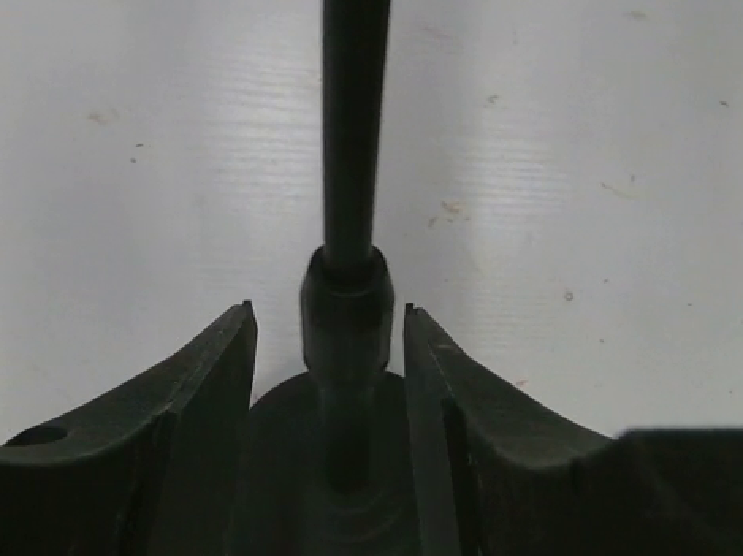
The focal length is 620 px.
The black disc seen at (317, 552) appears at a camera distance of 24.9 centimetres.
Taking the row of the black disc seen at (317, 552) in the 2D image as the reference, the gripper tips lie above it.
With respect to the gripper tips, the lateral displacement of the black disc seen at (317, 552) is 0.9 centimetres left.
